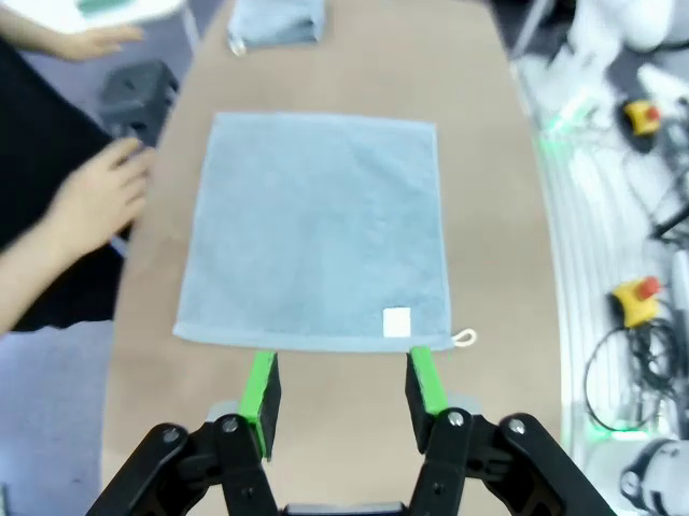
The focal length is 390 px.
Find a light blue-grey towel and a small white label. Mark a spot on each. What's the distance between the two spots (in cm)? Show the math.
Light blue-grey towel: at (317, 255), depth ≈ 49.3 cm
Small white label: at (395, 317), depth ≈ 46.9 cm
Difference across the image ≈ 12.3 cm
Depth difference = 49.3 - 46.9 = 2.4 cm
Distance = √(difference across the image² + depth difference²) = √(12.3² + 2.4²) = 12.5 cm
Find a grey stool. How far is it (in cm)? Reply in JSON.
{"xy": [140, 91], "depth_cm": 119.7}
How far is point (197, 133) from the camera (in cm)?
55.8
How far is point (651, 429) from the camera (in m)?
0.470
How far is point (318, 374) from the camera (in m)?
0.445
